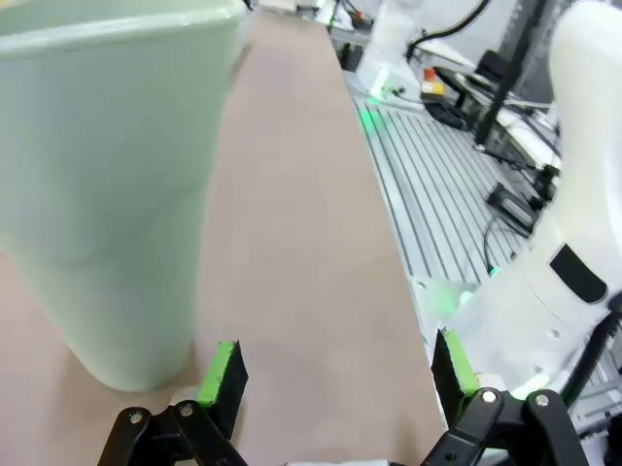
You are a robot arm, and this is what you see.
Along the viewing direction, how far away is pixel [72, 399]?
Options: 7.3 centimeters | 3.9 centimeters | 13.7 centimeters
13.7 centimeters
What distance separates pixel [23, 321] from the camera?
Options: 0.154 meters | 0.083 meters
0.154 meters
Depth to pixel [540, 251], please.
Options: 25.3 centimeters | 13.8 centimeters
25.3 centimeters
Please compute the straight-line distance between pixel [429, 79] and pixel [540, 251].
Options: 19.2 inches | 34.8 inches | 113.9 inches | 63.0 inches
34.8 inches
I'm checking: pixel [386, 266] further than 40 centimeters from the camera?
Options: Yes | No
No
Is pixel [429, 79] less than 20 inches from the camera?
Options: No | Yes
No
